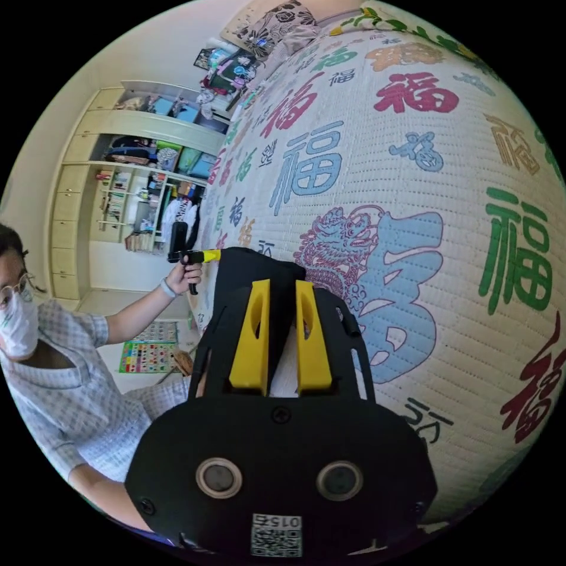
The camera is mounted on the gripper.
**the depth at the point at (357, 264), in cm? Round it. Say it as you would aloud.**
Fourteen centimetres.

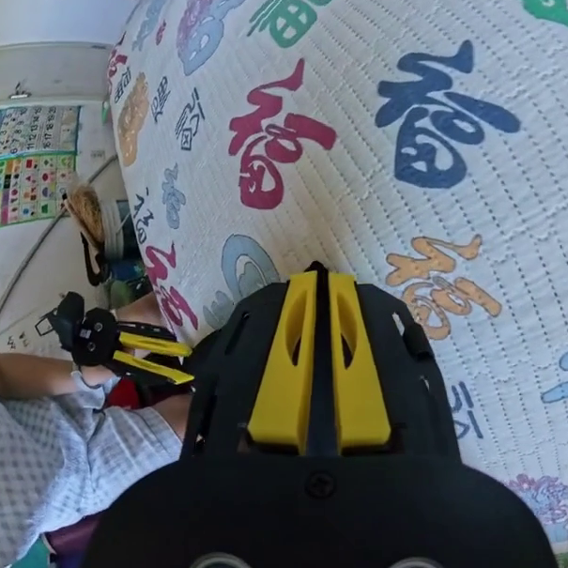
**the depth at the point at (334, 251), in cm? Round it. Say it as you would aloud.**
Seventeen centimetres.

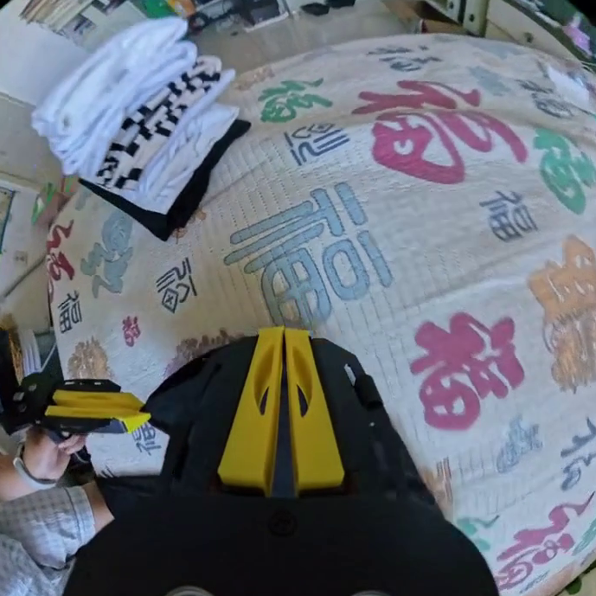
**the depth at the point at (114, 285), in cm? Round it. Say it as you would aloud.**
Thirty centimetres.

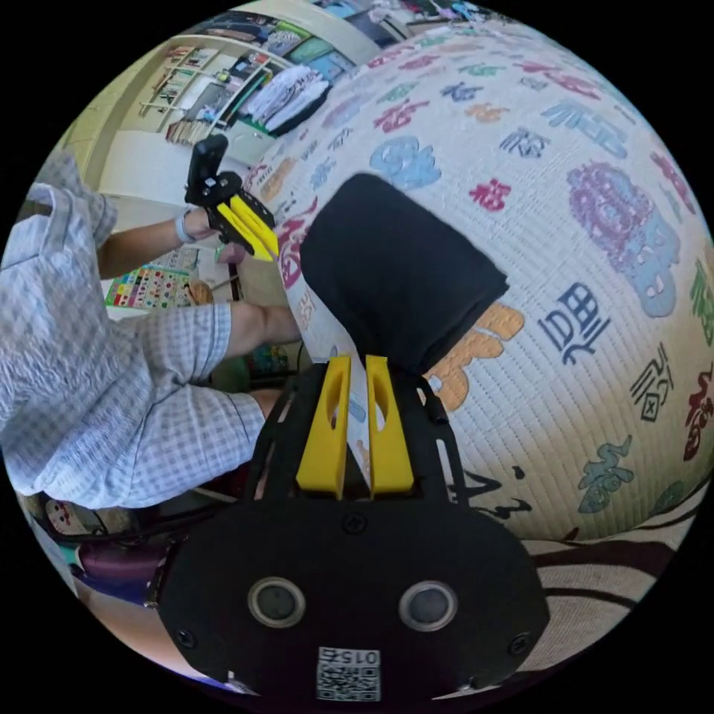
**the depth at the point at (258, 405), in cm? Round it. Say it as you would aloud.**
Thirty-five centimetres.

